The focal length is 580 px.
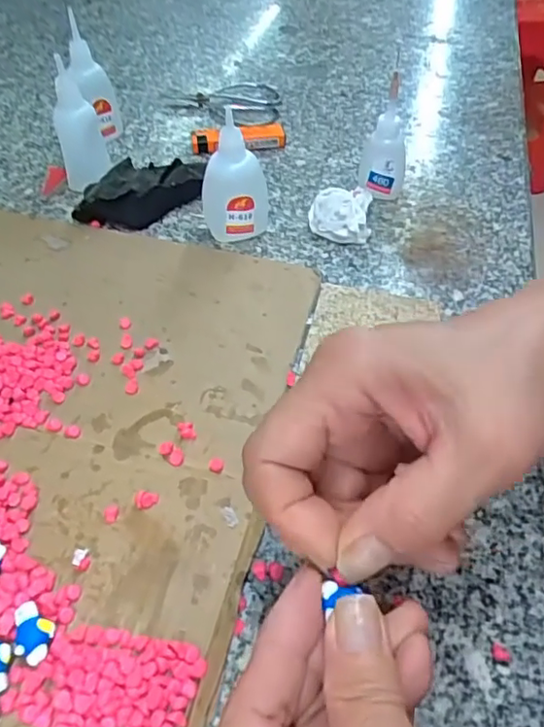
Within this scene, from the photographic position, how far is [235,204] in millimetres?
390

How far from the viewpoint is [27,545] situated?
0.261 meters

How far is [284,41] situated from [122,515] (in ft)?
1.971

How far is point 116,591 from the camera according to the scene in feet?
0.821

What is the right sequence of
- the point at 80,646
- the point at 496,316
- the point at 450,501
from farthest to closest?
the point at 80,646, the point at 496,316, the point at 450,501

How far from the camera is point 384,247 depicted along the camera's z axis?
411 mm

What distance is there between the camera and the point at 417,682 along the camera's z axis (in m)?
0.166

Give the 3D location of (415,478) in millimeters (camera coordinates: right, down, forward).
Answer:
(43, 34, 172)

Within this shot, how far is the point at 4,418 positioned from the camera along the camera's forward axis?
30.3 centimetres

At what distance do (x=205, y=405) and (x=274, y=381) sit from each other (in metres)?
0.041

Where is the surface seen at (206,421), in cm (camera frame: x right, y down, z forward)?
(-3.4, 3.0, 30.6)

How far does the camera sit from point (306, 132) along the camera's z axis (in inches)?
20.48

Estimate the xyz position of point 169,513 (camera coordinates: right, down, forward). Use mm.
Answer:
(-48, 70, 274)

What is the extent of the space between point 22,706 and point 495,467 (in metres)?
0.191

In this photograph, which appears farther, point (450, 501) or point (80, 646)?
point (80, 646)

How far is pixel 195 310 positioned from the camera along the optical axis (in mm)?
362

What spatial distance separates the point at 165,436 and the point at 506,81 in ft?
1.812

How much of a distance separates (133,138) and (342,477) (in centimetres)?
41.1

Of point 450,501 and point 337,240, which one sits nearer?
point 450,501

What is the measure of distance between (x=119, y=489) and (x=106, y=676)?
8.2 cm

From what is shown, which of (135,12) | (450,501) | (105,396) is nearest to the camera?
(450,501)

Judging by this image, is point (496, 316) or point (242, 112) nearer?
point (496, 316)

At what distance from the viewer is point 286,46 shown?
65.7 centimetres
